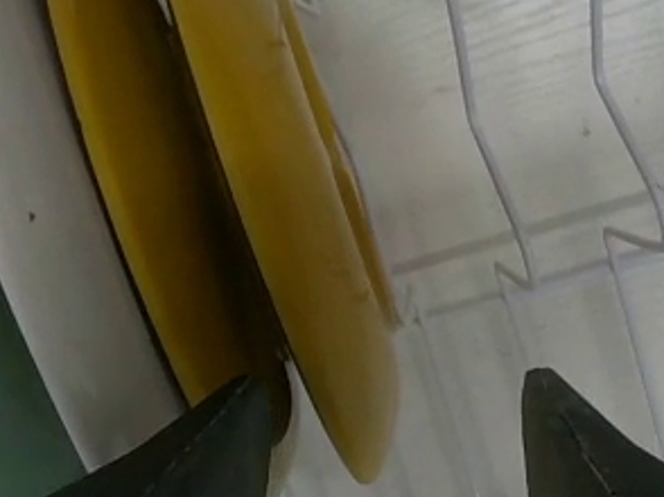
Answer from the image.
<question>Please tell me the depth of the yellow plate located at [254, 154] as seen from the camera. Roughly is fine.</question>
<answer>0.16 meters</answer>
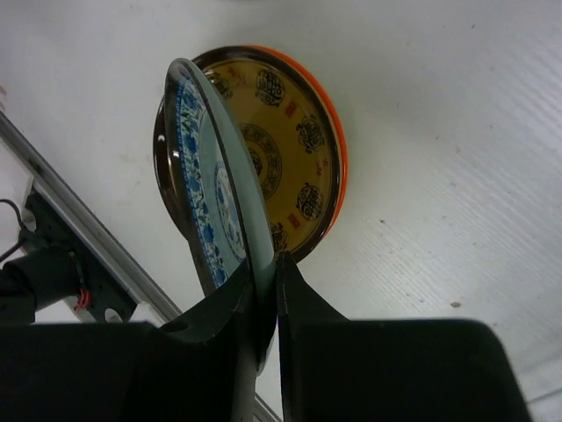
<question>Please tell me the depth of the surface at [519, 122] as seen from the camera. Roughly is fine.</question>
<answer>0.18 meters</answer>
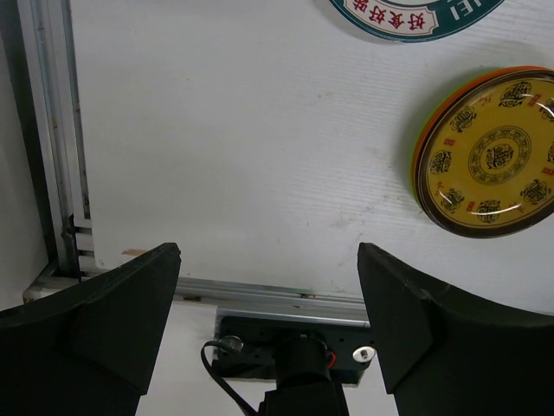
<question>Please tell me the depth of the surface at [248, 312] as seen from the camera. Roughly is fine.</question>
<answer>0.40 meters</answer>
